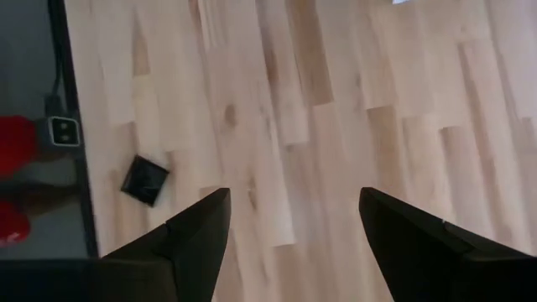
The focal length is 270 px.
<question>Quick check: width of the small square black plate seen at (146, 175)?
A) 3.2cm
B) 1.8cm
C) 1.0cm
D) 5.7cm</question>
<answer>D) 5.7cm</answer>
